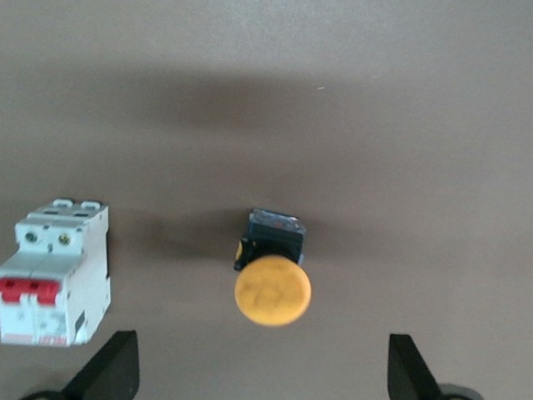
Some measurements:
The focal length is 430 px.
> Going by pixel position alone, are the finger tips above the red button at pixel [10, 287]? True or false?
false
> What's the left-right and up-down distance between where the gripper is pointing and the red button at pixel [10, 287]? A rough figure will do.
left by 131 millimeters, up by 6 millimeters
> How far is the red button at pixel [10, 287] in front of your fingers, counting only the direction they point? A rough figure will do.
49 millimeters
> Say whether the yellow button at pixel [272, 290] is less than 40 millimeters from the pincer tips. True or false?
false
